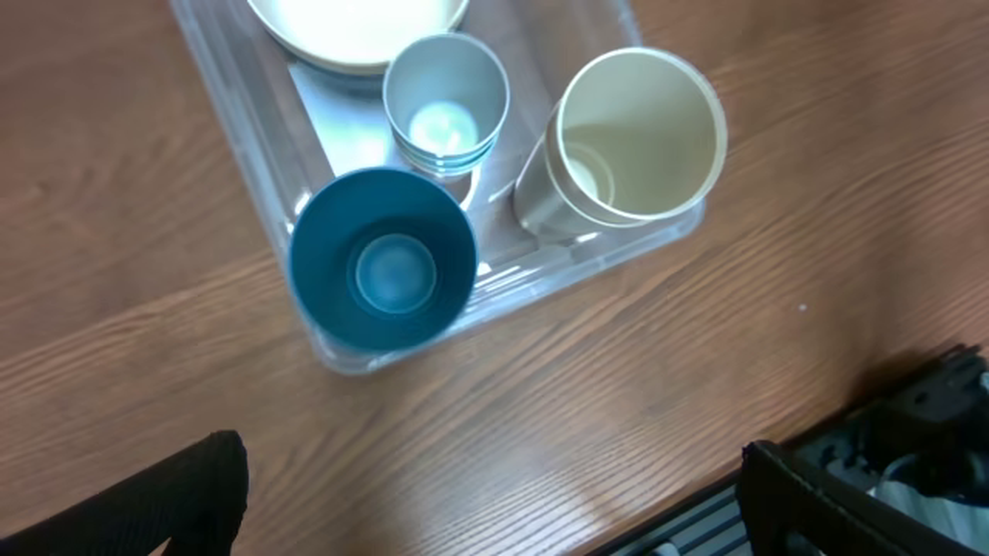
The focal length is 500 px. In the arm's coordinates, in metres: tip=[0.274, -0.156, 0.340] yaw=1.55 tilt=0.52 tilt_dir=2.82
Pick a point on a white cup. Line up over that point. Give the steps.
White cup: pixel (626, 161)
Spot straight below the gripper: (428, 331)
Offset right in the image ≈ 0.135 m
Offset up in the image ≈ 0.129 m
Image right, in the arm's axes = (cos(yaw), sin(yaw)) = (cos(1.55), sin(1.55)) = (0.021, 1.000)
Image up, in the arm's axes = (-sin(yaw), cos(yaw)) = (-1.000, 0.021)
Move = offset right * image right + offset up * image up = 0.135 * (0.021, 1.000) + 0.129 * (-1.000, 0.021) = (-0.126, 0.138) m
New position = tip + move = (0.274, -0.156) + (-0.126, 0.138) = (0.148, -0.018) m
Length of the move = sqrt((-0.126)^2 + 0.138^2) = 0.187 m
Lined up before moving (within 0.02 m)? 0.187 >= 0.02, so no
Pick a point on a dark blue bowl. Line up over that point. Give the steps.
Dark blue bowl: pixel (356, 261)
Spot straight below the gripper: (428, 331)
Offset right in the image ≈ -0.051 m
Offset up in the image ≈ 0.053 m
Image right, in the arm's axes = (cos(yaw), sin(yaw)) = (cos(1.55), sin(1.55)) = (0.021, 1.000)
Image up, in the arm's axes = (-sin(yaw), cos(yaw)) = (-1.000, 0.021)
Move = offset right * image right + offset up * image up = -0.051 * (0.021, 1.000) + 0.053 * (-1.000, 0.021) = (-0.054, -0.050) m
New position = tip + move = (0.274, -0.156) + (-0.054, -0.050) = (0.220, -0.206) m
Length of the move = sqrt((-0.054)^2 + (-0.050)^2) = 0.074 m
Lined up before moving (within 0.02 m)? 0.074 >= 0.02, so no
